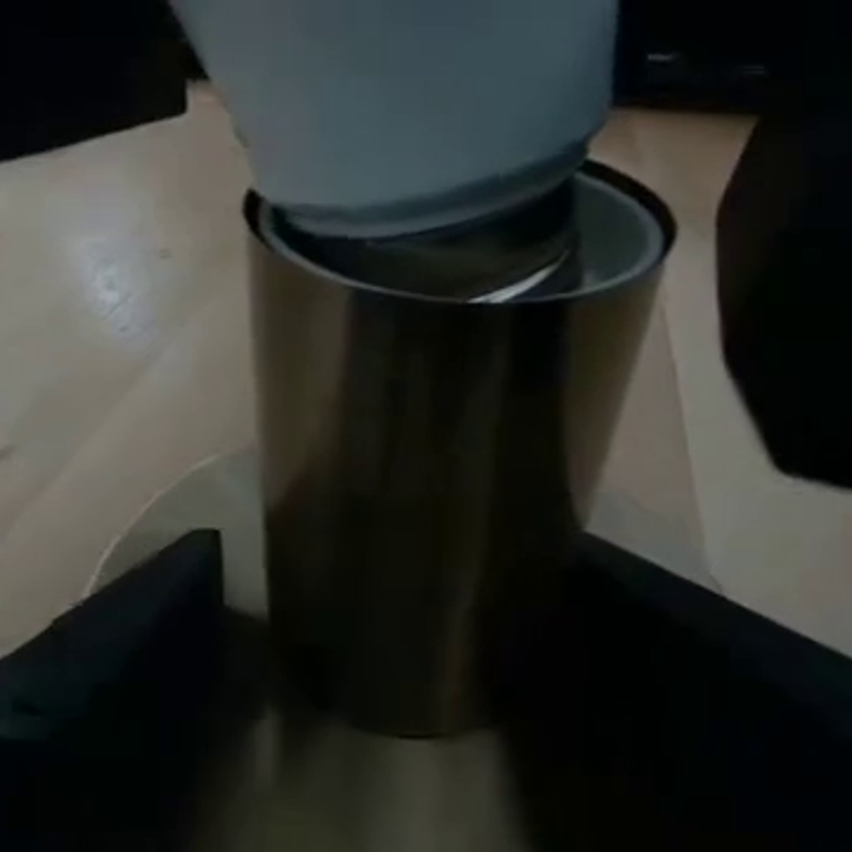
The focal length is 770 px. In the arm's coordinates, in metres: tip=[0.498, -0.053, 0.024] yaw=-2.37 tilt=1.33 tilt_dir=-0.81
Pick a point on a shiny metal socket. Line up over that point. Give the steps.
Shiny metal socket: pixel (453, 450)
Spot straight below the gripper: (373, 670)
Gap right in the picture ≈ 0.002 m
Gap up in the picture ≈ -0.020 m, ignoring height (the point only appears above the landing spot because of the viewpoint)
Picture right, in the arm's axes = (cos(yaw), sin(yaw)) = (cos(-2.37), sin(-2.37)) = (-0.717, -0.697)
Picture up, in the arm's axes = (-sin(yaw), cos(yaw)) = (0.697, -0.717)
Move = gap right * picture right + gap up * picture up = 0.002 * (-0.717, -0.697) + (-0.020) * (0.697, -0.717) = (-0.015, 0.013) m
New position = tip + move = (0.498, -0.053) + (-0.015, 0.013) = (0.483, -0.040) m
Length of the move = sqrt((-0.015)^2 + 0.013^2) = 0.01985 m
Lined up before moving (within 0.02 m)? 0.01985 < 0.02, so yes
